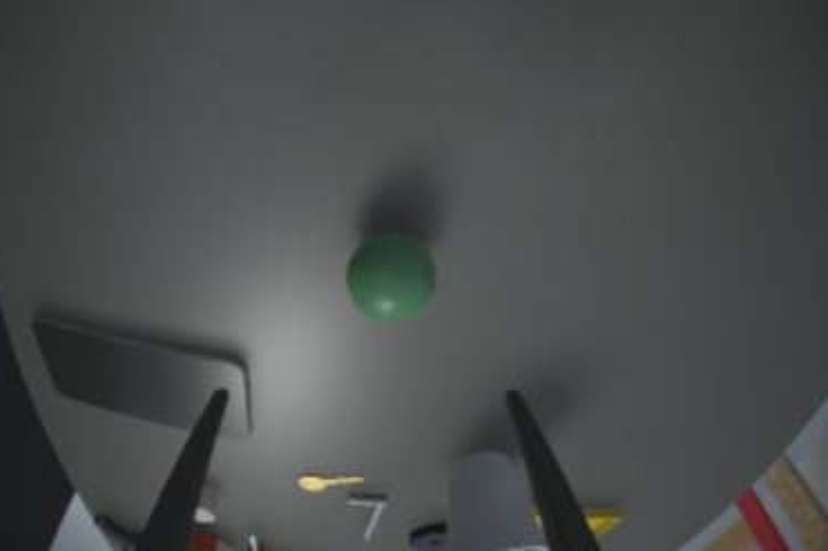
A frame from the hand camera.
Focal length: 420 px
Lining the jaws up with the key seen at column 322, row 482 requires a translation of 3.8 cm left and 19.0 cm down.
On the wrist cam picture, the gear seen at column 427, row 534 is away from where the fingers aim, vertically, by 27.8 cm down.
The fingertips would draw level with the hex key seen at column 369, row 498 after a forward move of 8.1 cm.
